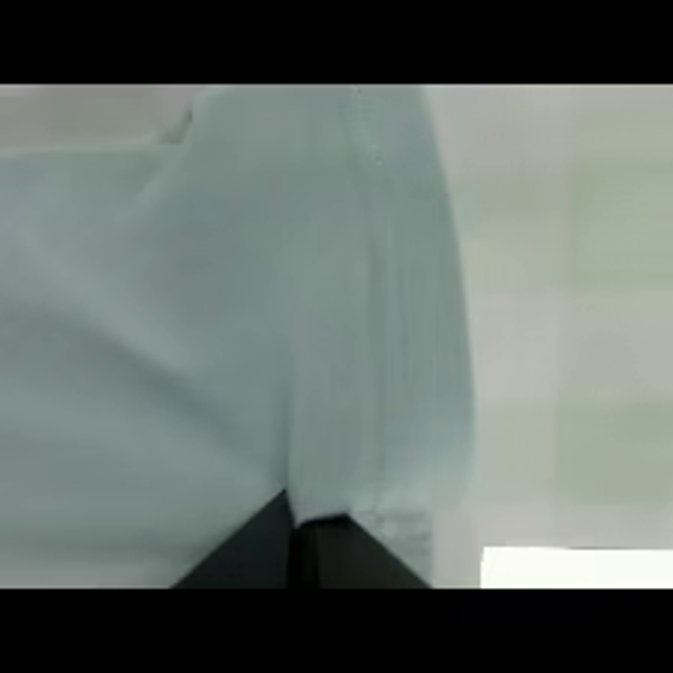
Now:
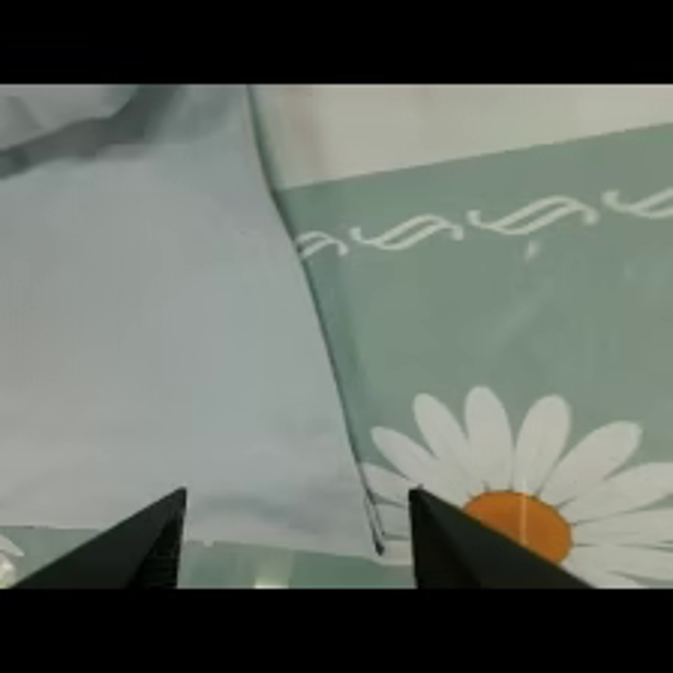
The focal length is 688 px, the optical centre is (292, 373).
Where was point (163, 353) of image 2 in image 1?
out of view
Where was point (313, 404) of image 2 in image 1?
out of view
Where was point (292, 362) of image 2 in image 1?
out of view
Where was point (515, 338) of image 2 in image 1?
out of view
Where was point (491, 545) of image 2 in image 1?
on the gripper
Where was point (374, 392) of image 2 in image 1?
out of view
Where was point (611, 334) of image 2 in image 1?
out of view
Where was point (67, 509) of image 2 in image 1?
out of view
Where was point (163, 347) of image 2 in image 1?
out of view
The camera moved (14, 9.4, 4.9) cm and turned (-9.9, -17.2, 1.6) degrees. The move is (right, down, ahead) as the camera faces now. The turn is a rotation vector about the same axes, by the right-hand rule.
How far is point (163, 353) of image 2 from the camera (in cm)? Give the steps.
Same point in image 1: out of view, so can't triangulate
Depth by eye: about 27.7 cm
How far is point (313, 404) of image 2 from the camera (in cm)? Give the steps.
Same point in image 1: out of view, so can't triangulate
Depth by eye: about 26.6 cm
